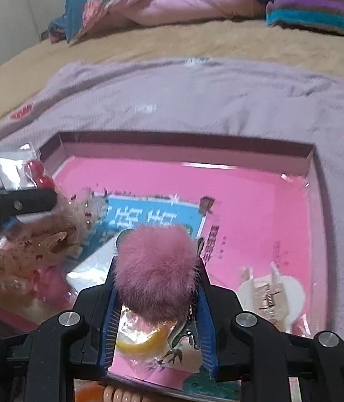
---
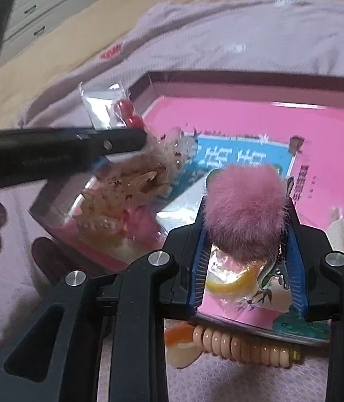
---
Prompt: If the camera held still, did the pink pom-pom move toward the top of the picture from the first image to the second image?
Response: Yes.

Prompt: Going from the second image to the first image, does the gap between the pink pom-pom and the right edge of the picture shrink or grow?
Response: Grow.

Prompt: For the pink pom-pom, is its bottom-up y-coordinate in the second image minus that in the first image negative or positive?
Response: Positive.

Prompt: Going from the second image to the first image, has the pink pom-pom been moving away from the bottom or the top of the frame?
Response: The top.

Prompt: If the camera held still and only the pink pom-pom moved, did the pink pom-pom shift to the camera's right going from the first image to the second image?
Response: Yes.

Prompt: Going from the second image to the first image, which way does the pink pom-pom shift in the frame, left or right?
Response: Left.

